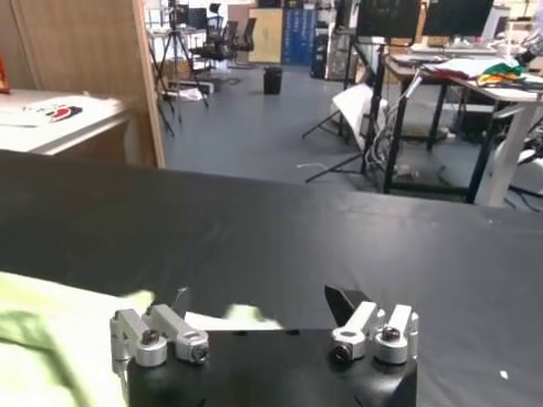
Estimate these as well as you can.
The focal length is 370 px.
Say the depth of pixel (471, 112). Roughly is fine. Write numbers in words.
Three hundred fifty-one centimetres.
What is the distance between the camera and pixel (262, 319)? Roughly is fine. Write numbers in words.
Thirty-six centimetres.
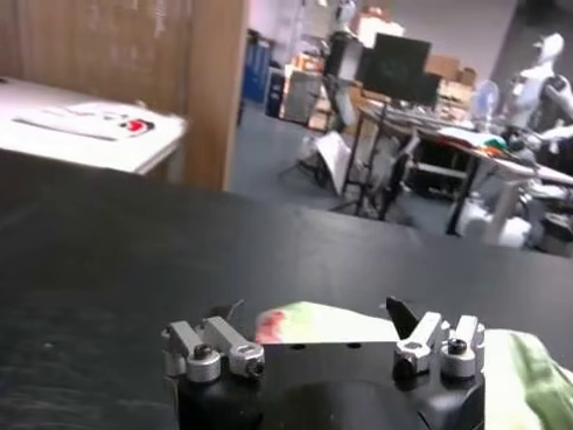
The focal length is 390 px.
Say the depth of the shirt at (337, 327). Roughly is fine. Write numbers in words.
Thirty centimetres.
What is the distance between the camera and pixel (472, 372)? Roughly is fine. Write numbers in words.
Sixteen centimetres.
